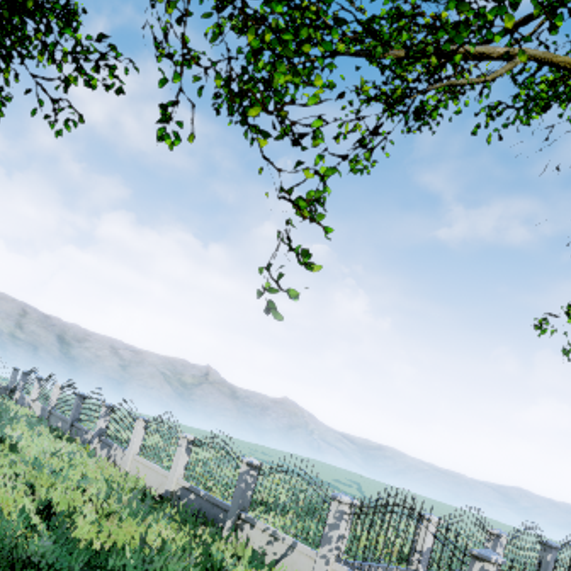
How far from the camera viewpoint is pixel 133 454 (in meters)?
18.2

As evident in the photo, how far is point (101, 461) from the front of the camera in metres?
18.3

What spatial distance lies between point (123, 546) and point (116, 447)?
10252 mm

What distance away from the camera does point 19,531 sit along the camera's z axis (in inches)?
335

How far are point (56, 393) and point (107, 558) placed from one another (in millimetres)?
18551

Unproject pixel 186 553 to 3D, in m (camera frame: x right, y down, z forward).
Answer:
(-1.97, 5.29, 9.85)

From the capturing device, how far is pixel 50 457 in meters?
15.8

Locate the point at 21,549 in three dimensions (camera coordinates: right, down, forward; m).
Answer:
(-4.23, 4.25, 7.62)

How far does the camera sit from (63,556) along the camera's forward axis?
28.2ft

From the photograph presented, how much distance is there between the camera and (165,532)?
37.0ft

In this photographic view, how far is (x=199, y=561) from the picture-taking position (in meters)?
10.3

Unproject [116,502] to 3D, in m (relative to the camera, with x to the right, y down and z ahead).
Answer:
(-4.47, 5.75, 13.10)

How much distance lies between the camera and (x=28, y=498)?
10.7 metres

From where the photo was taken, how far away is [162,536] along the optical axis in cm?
1034
